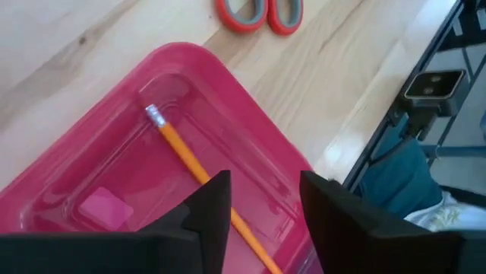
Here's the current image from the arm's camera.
Working left-to-right across the frame, which of the red-handled scissors at (247, 27) and the orange pencil at (165, 129) gets handled last, the orange pencil at (165, 129) or the red-handled scissors at (247, 27)?

The red-handled scissors.

Reading the image line by line, starting at the top like a page of text, which of the orange pencil at (165, 129) or the red-handled scissors at (247, 27) comes later?

The orange pencil.

In the camera image, which way should you not move to go from the red-handled scissors at (247, 27) toward the orange pencil at (165, 129), right or left?

Right.

If you crop this photo from the bottom edge upward, is the orange pencil at (165, 129) the last of the two to be cut away, compared with the red-handled scissors at (247, 27)?

No.

